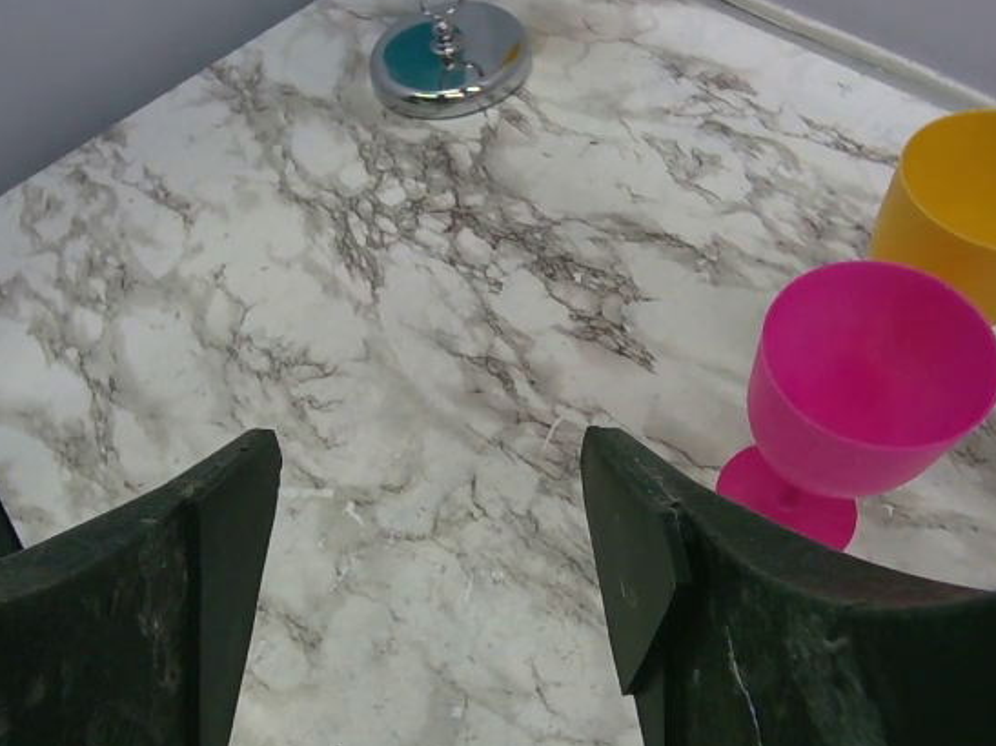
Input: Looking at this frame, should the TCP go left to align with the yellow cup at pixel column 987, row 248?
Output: No.
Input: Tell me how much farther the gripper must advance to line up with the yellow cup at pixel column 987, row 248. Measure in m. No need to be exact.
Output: 0.13
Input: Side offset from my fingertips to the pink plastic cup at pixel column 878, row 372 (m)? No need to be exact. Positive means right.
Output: +0.19
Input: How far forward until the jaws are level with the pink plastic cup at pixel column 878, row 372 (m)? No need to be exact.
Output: 0.11
